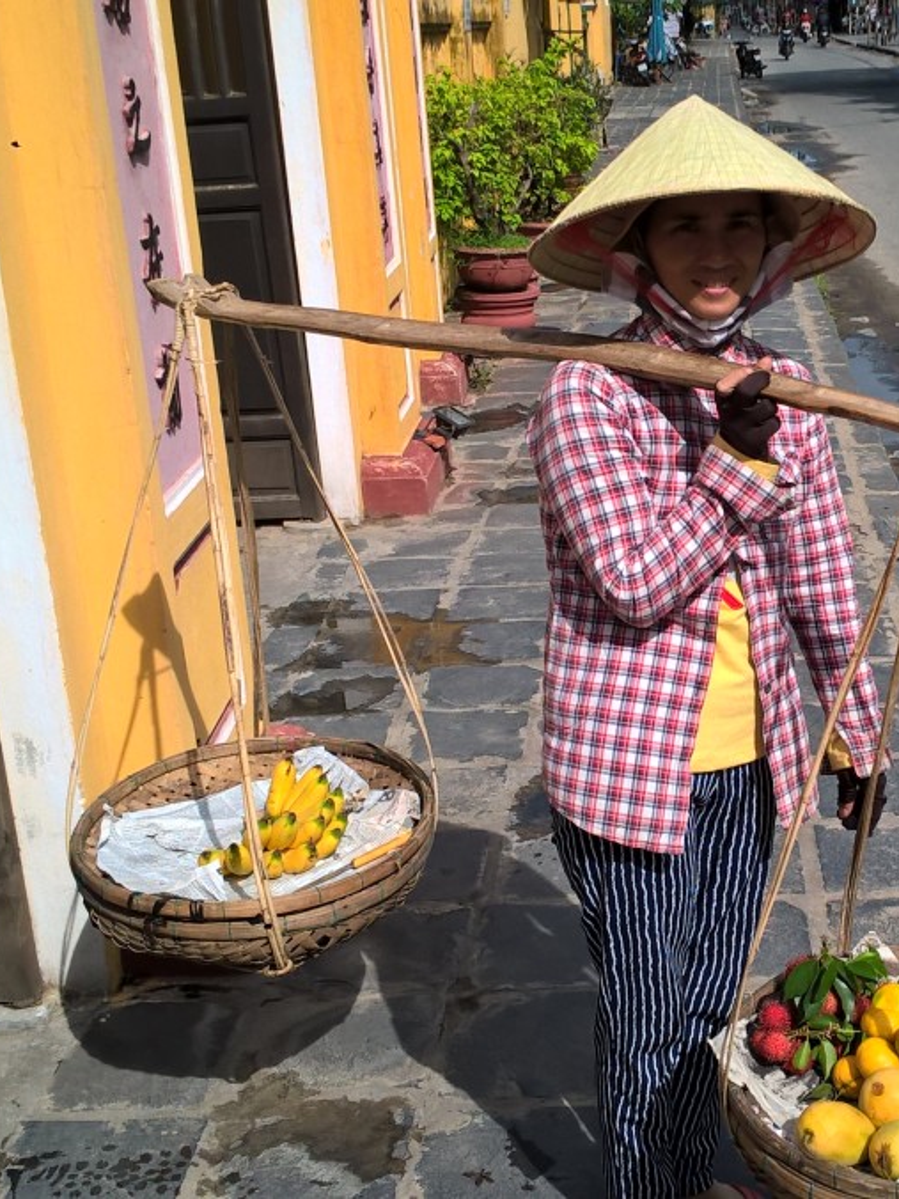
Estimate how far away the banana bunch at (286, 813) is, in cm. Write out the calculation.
Edge pixels: (323, 767), (227, 878)
Physical size ≈ 26.7 cm
Size in pixels = √((323 − 227)² + (878 − 767)²) = 147 px
Focal length ≈ 1560 px
Depth = focal length × physical size / size in pixels = 1560 × 26.7 / 147 = 283.3 cm
